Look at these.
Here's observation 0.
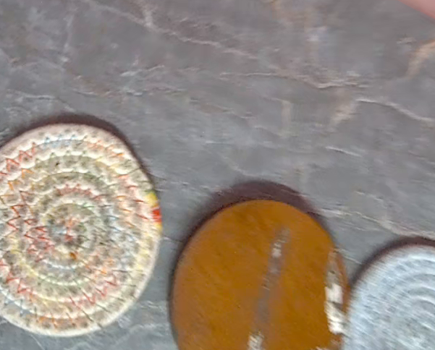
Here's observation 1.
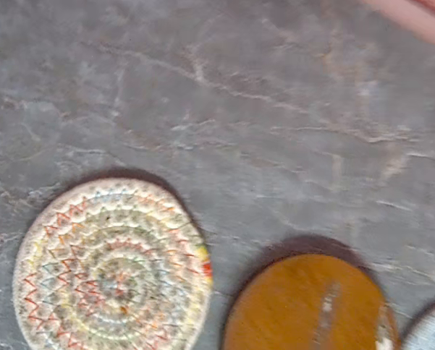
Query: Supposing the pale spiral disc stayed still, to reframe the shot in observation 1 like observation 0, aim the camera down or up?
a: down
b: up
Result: a
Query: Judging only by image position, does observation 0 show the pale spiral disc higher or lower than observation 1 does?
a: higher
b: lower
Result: a
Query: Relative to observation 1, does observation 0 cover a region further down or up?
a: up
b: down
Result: b
